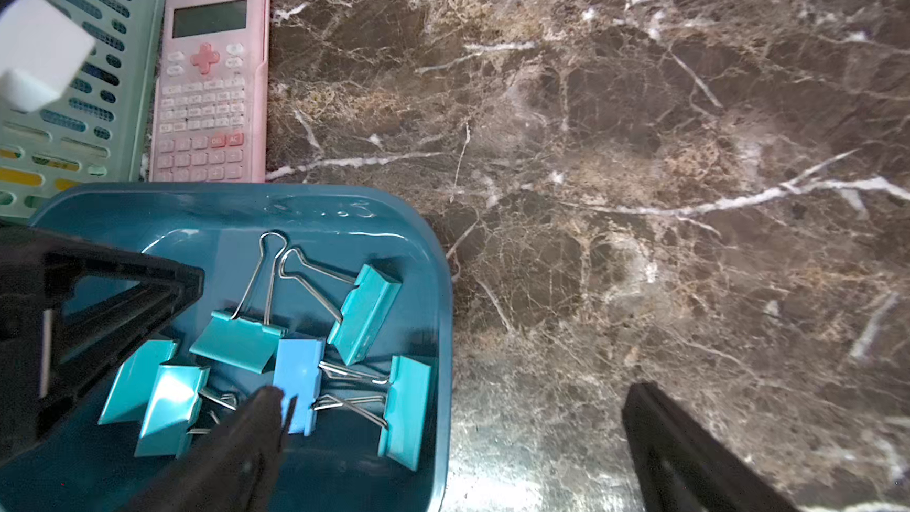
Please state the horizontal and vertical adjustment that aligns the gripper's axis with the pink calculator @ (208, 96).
left by 0.170 m; up by 0.042 m

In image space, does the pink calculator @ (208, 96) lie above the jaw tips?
yep

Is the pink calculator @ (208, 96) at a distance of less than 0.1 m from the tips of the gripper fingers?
nope

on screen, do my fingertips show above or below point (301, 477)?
above

